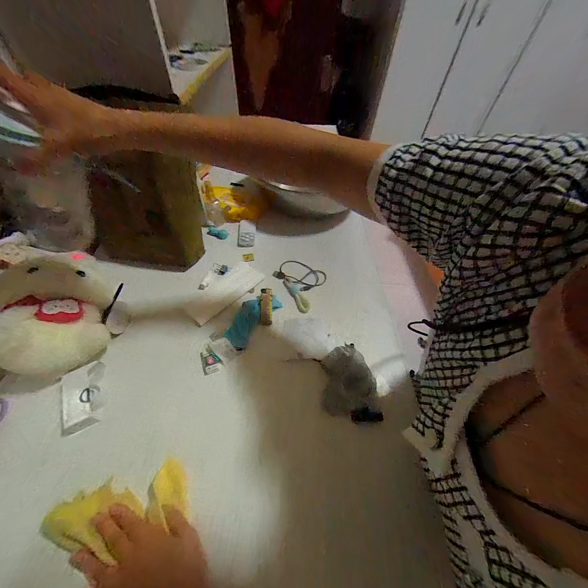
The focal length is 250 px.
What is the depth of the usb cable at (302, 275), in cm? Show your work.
Opposite edges: (278, 267), (323, 285)
Real span ≈ 11.3 cm
Span in the image = sqrt((323 - 278)^2 + (285 - 267)^2) = 48 px
Depth = focal length * real span / span in the image = 250 * 11.3 / 48 = 58.9 cm
